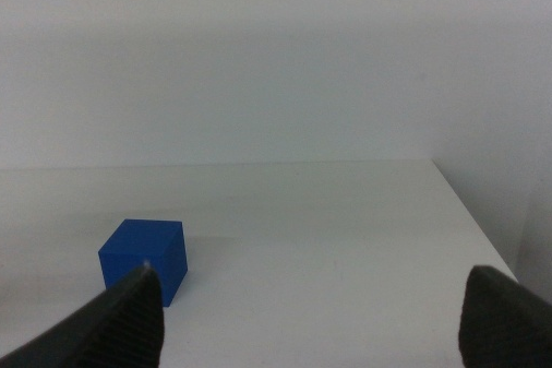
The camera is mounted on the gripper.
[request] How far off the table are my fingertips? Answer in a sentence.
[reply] To bring its tips level with the table, the hand must descend 18.8 cm.
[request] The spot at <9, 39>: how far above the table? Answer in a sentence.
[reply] Relative to the table, the height of the spot at <9, 39> is 16.2 cm.
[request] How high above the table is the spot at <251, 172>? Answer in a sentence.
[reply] Measured up from the table, the spot at <251, 172> is at 0.0 cm.
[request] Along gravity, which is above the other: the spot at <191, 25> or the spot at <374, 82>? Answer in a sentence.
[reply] Of the spot at <191, 25> and the spot at <374, 82>, the spot at <191, 25> is higher.
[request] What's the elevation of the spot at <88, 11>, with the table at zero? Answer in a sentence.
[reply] Measured up from the table, the spot at <88, 11> is at 19.3 cm.
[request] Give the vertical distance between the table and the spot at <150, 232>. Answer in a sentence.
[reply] Measured up from the table, the spot at <150, 232> is at 5.1 cm.
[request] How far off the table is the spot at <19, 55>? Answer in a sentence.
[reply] Relative to the table, the height of the spot at <19, 55> is 14.3 cm.
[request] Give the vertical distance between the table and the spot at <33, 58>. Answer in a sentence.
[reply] Measured up from the table, the spot at <33, 58> is at 13.9 cm.
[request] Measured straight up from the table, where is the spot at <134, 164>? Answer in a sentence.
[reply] Measured up from the table, the spot at <134, 164> is at 0.0 cm.
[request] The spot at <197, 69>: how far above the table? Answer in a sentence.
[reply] Measured up from the table, the spot at <197, 69> is at 12.6 cm.
